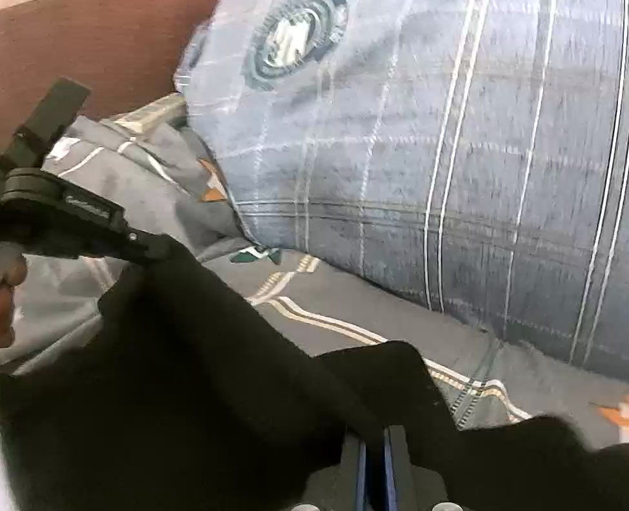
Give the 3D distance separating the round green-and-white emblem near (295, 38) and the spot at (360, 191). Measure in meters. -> Around 0.237 metres.
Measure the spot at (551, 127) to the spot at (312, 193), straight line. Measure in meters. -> My estimate is 0.258 metres.
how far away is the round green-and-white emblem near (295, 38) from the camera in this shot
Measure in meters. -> That's 0.461 metres.
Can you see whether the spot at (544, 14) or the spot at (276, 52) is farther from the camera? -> Looks like the spot at (276, 52).
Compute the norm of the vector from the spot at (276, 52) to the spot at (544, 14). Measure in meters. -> The distance is about 0.325 metres.
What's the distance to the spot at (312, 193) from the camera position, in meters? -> The camera is 0.444 metres from the spot at (312, 193).
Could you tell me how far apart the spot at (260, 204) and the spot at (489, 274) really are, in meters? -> The distance is about 0.287 metres.
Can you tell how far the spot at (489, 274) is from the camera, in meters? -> Depth: 0.336 metres.
